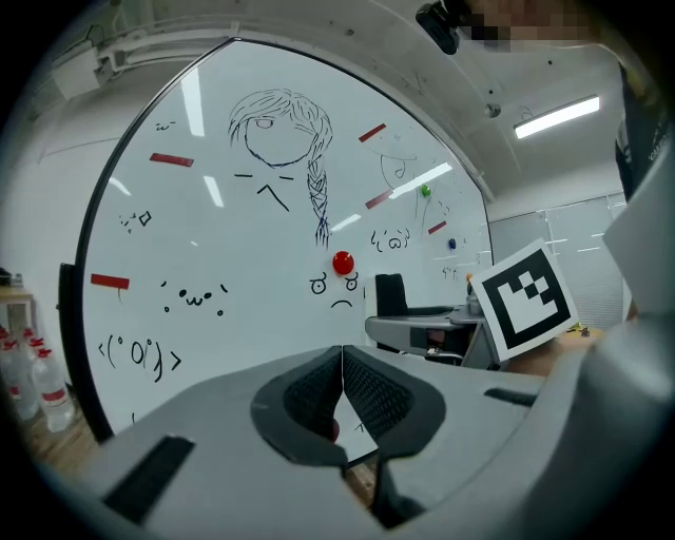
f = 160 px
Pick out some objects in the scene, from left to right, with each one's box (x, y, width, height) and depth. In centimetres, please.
red round magnet: [332, 251, 22, 24]; 19.4 cm
gray desk: [365, 310, 101, 46]; 13.6 cm

